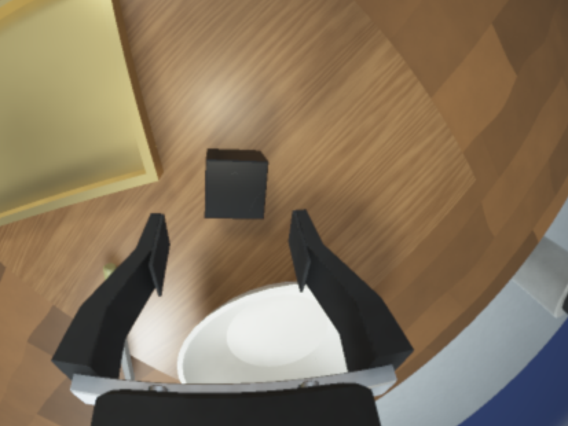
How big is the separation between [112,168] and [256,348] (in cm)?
15.7

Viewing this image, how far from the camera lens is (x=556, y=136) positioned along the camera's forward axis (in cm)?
20.9

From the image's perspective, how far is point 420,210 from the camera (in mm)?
195

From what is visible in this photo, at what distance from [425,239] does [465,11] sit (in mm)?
163

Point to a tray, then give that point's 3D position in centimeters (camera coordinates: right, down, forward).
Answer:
[24, 109], at (-13.8, -5.7, 11.5)

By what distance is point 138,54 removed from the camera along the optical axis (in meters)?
0.125

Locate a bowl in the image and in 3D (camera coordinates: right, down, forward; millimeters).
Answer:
(263,340), at (-13, 91, 206)

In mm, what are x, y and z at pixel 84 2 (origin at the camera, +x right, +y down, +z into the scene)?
(-95, -108, 104)

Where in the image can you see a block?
[235, 183]

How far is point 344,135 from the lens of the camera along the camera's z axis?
0.164 metres

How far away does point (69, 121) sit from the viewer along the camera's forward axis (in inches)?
4.94

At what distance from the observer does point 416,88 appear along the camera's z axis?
0.162 metres

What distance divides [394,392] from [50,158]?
8.443 feet

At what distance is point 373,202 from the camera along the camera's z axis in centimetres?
18.5

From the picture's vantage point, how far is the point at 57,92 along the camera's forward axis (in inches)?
4.64

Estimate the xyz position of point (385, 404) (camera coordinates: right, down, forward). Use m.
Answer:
(0.888, 1.543, 2.084)

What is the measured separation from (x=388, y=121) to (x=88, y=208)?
18.0 cm
